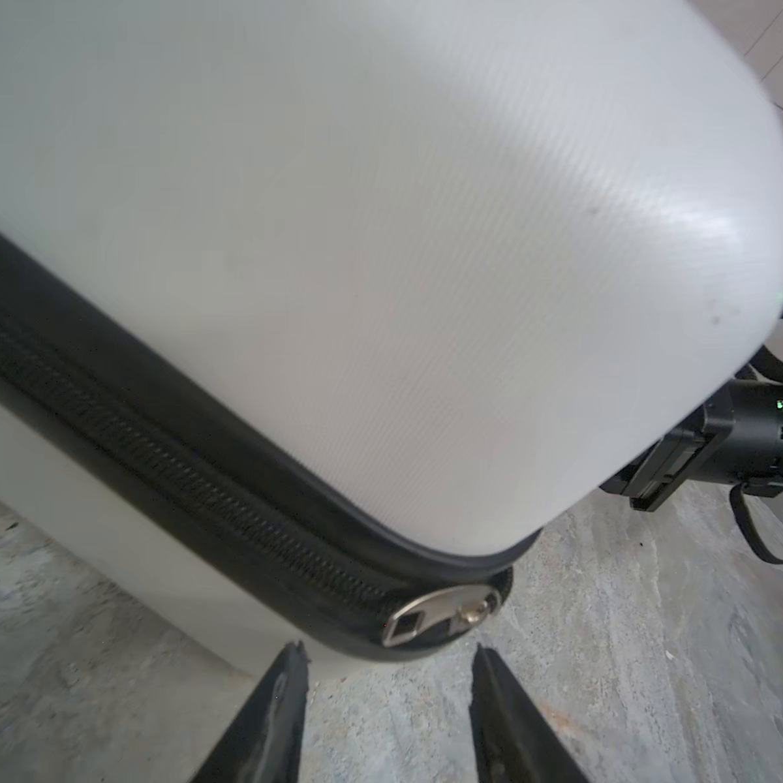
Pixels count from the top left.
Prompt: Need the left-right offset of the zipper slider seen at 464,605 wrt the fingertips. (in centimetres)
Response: right by 2.0

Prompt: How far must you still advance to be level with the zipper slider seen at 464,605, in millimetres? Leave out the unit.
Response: 19

